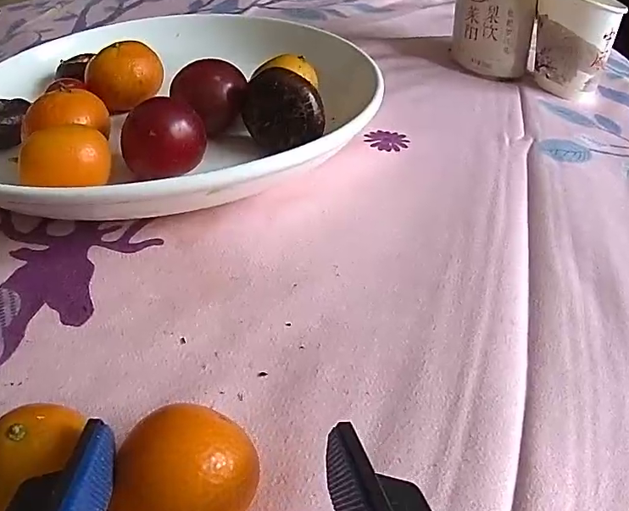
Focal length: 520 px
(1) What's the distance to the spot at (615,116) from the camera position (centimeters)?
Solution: Estimated at 33.6 centimeters.
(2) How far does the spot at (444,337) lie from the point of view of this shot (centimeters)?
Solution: 18.0 centimeters from the camera.
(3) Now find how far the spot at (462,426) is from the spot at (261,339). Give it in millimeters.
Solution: approx 74 millimeters
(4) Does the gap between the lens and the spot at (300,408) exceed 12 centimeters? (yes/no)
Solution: Yes.
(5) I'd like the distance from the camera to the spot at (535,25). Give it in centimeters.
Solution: Somewhere near 36.0 centimeters.
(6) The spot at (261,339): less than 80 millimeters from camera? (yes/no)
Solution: No.
